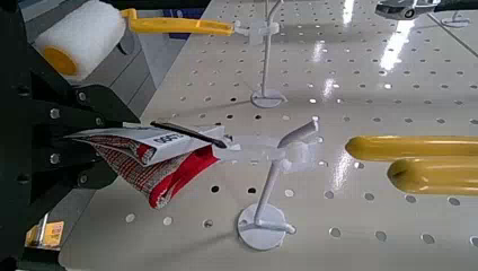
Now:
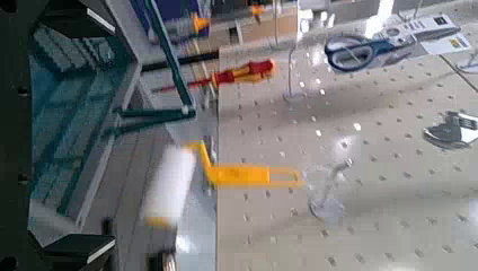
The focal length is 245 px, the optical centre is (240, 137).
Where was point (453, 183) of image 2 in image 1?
[408, 95]
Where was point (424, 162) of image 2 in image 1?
[384, 78]
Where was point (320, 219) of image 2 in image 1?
[258, 106]
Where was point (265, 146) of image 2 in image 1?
[226, 54]
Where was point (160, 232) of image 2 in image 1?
hidden
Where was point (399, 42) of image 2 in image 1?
out of view
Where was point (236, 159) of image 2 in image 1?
[193, 59]
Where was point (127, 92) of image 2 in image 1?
out of view
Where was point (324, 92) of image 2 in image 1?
[301, 26]
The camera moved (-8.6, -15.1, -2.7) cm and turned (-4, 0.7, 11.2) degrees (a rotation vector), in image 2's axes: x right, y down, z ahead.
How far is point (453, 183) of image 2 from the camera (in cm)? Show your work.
Match in image 1: (408, 95)
Lens distortion: small
With the camera's turn undone = (408, 95) rotated by (4, -0.7, -11.2) degrees = (394, 46)
Disparity in y = 46 - 183 = -137 px
Pixels from centre = 46 - 137 = -91 px
Depth = (focal length * move down - pixels from centre * move ahead) / disparity = (245 * (-15.1) - (-91) * (-2.7)) / (-137) = (-3699.5 - 245.7) / (-137) = -3945.2 / (-137) = 28.8 cm
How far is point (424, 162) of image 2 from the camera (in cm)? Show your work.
Match in image 1: (384, 78)
Lens distortion: small
With the camera's turn undone = (384, 78) rotated by (4, -0.7, -11.2) degrees = (367, 33)
Disparity in y = 33 - 162 = -129 px
Pixels from centre = 33 - 137 = -104 px
Depth = (focal length * move down - pixels from centre * move ahead) / disparity = (245 * (-15.1) - (-104) * (-2.7)) / (-129) = (-3699.5 - 280.8) / (-129) = -3980.3 / (-129) = 30.9 cm
